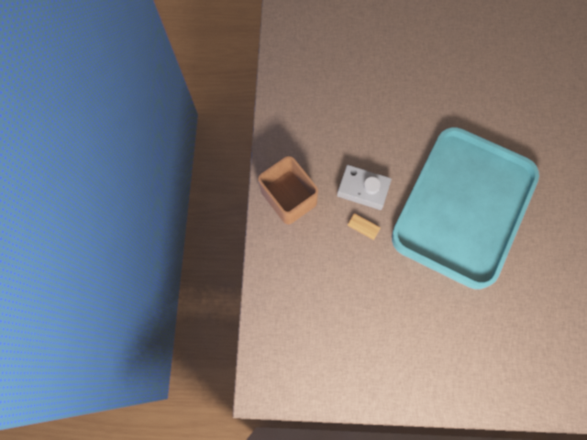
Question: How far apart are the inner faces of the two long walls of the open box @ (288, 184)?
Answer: ~0.07 m.

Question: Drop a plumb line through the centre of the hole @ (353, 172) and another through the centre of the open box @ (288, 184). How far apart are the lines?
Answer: ~0.13 m.

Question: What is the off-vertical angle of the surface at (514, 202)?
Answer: ~90 deg.

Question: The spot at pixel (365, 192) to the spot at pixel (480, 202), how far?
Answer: ~0.23 m.

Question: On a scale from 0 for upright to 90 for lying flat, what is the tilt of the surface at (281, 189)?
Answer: ~90 deg.

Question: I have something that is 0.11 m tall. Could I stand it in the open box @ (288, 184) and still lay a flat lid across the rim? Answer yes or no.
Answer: No.

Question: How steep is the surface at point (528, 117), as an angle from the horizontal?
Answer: ~0 deg.

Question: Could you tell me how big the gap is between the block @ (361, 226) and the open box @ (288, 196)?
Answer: ~0.07 m.

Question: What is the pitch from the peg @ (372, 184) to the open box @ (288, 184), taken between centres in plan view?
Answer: ~0.16 m.

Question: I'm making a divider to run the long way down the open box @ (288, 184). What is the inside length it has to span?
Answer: ~0.09 m.

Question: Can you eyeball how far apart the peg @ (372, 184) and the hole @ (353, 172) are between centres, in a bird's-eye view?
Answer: ~0.04 m.

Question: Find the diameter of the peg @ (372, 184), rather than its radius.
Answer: ~0.03 m.

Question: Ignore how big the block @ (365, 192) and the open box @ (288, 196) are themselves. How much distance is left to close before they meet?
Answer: ~0.04 m.

